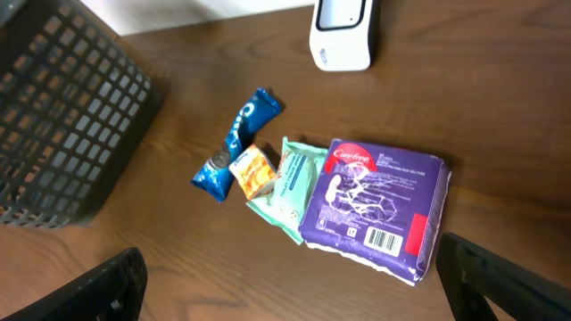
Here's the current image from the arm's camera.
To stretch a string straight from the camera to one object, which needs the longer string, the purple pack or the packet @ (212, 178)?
the packet
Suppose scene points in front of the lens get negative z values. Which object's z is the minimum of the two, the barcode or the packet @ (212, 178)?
the packet
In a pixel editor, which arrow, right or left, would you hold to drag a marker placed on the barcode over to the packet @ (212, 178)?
left
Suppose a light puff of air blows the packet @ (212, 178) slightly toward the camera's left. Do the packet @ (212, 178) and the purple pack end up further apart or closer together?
further apart
